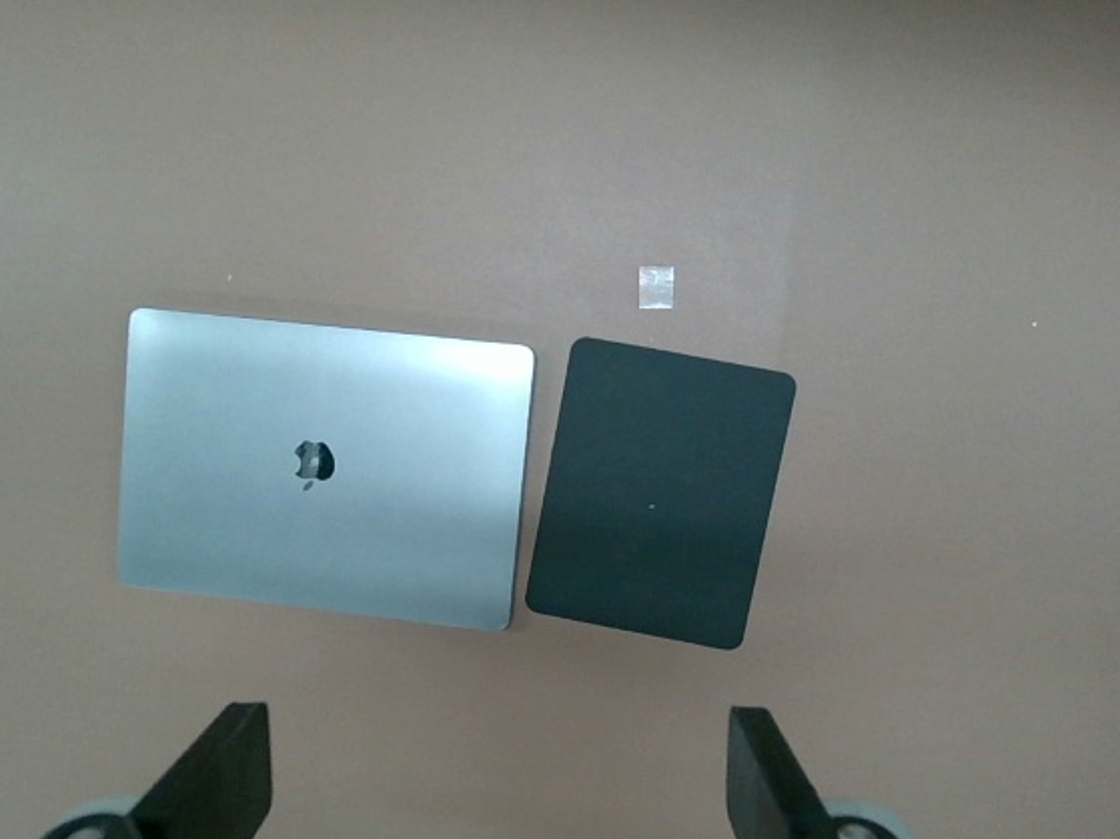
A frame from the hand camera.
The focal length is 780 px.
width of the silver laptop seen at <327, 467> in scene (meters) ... 0.207
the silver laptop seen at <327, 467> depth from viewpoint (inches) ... 22.3
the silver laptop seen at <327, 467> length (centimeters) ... 30.1
